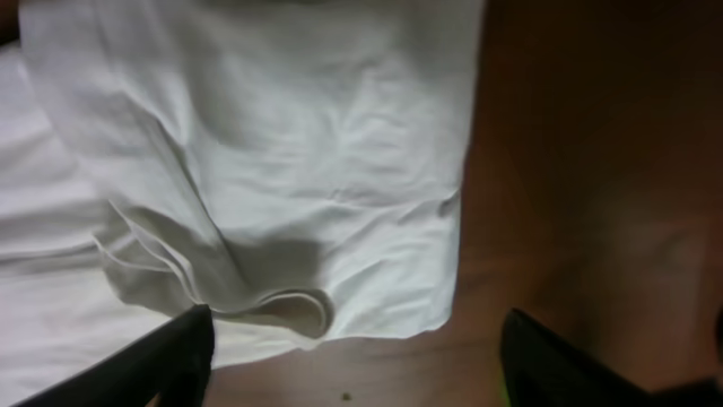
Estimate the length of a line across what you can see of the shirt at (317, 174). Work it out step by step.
Physical size ≈ 15.7 cm
Edge pixels: (85, 174), (461, 174)
Size in pixels = 461 − 85 = 376 px
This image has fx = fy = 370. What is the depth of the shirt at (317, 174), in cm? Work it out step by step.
Depth = focal length × physical size / size in pixels = 370 × 15.7 / 376 = 15.4 cm
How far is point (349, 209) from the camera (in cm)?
16.7
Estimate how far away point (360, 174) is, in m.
0.161
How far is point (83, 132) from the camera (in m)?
0.131
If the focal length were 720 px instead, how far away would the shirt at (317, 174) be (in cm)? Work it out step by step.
Depth = focal length × physical size / size in pixels = 720 × 15.7 / 376 = 30.1 cm
